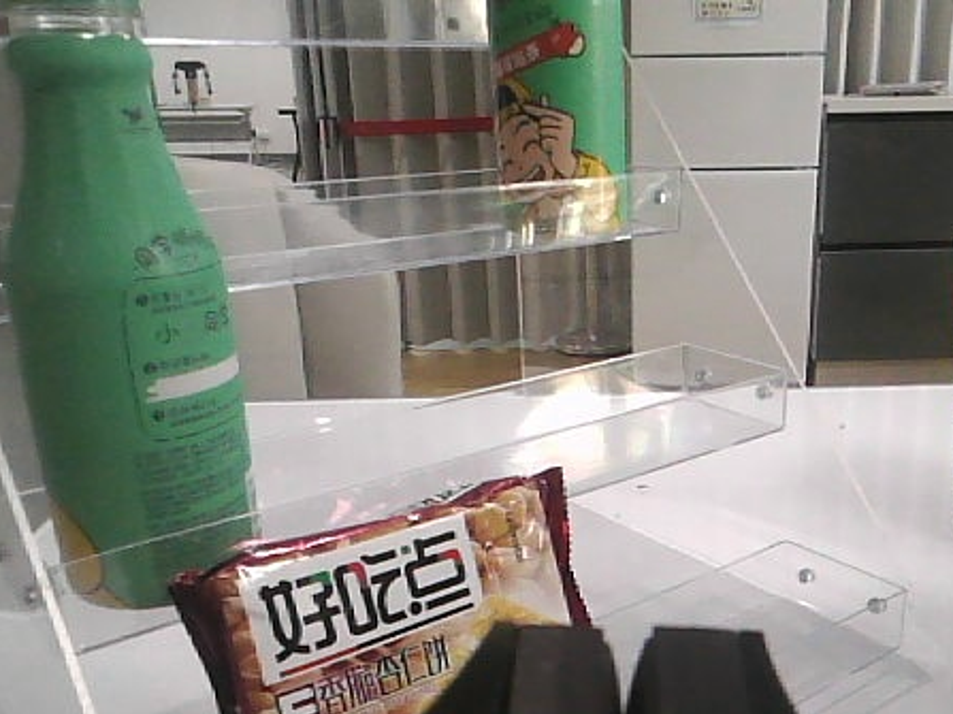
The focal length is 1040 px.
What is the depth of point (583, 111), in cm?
50.0
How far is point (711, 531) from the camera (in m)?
0.653
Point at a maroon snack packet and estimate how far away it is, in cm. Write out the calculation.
Location: (331, 634)
Endpoints: (219, 703), (578, 594)
Apparent span = √((578 - 219)² + (703 - 594)²) = 375 px
Physical span ≈ 13.2 cm
Distance = focal length · physical span / apparent span = 1040 · 13.2 / 375 = 36.6 cm
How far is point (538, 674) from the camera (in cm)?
10.5
